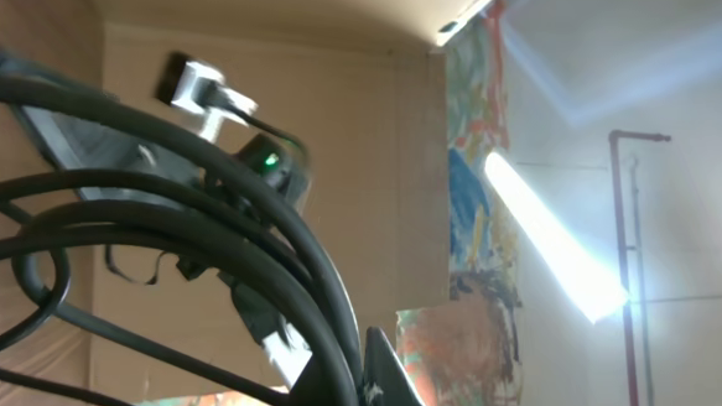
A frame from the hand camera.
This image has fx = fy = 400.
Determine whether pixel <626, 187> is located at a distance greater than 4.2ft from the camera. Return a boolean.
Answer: true
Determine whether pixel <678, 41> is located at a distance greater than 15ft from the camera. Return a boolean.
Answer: false
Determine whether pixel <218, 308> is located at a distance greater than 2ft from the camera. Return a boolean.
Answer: true
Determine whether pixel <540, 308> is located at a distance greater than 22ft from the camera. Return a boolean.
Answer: false
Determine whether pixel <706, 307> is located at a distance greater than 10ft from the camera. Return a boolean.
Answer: false
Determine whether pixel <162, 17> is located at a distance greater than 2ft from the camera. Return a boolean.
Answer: true
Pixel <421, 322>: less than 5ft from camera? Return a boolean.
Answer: false
